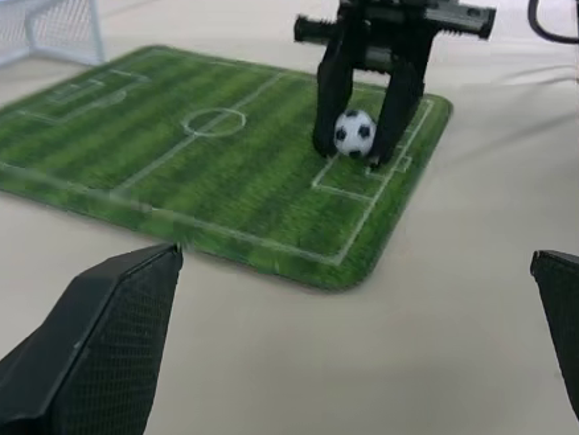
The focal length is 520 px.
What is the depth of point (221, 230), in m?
0.20
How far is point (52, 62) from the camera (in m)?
0.35
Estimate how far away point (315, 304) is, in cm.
17.4
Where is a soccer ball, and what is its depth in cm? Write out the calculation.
Pixel: (354, 131)
Endpoints: (349, 157), (359, 111)
Size in the image = √((359 - 349)² + (157 - 111)²) = 47 px
Actual size ≈ 2.3 cm
Depth = focal length × actual size / size in the image = 520 × 2.3 / 47 = 25.4 cm
